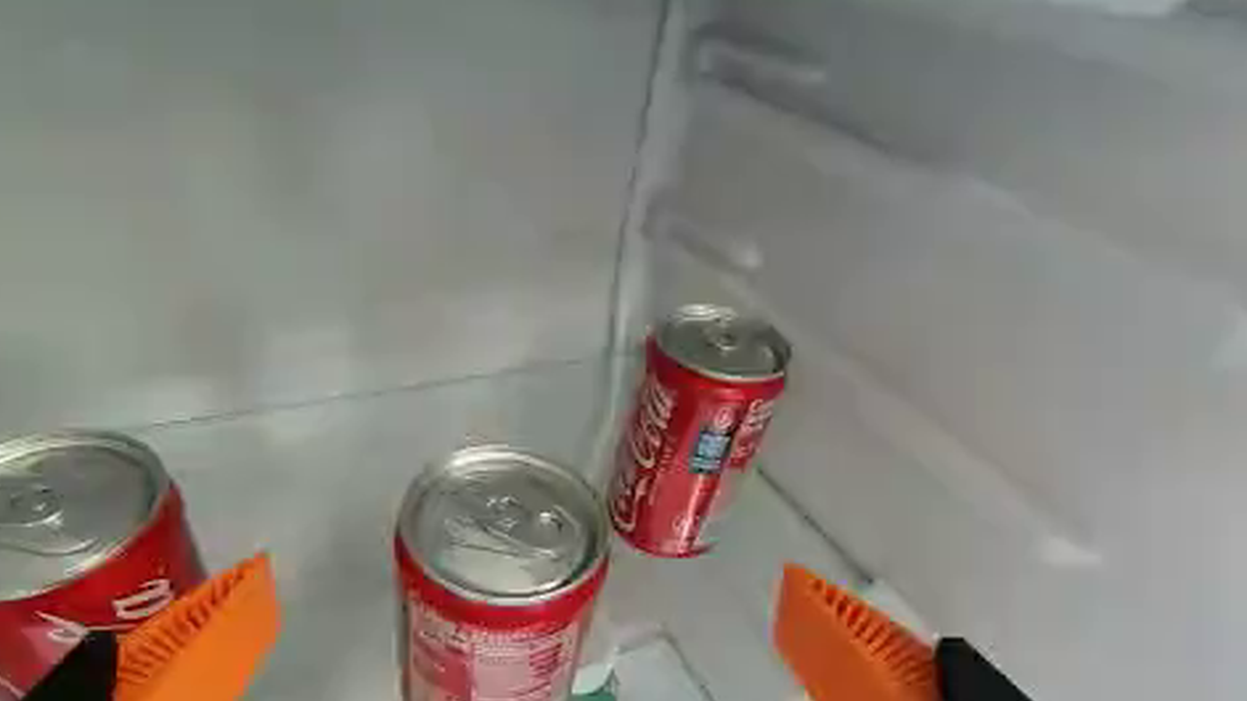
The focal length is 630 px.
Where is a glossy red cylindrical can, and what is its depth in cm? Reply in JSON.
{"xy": [485, 665], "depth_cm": 15.7}
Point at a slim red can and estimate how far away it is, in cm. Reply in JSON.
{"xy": [700, 437], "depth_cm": 24.5}
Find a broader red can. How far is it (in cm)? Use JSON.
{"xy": [46, 543], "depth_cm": 14.1}
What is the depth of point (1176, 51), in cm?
16.3
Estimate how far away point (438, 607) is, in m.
0.15
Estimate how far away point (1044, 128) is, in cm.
19.5
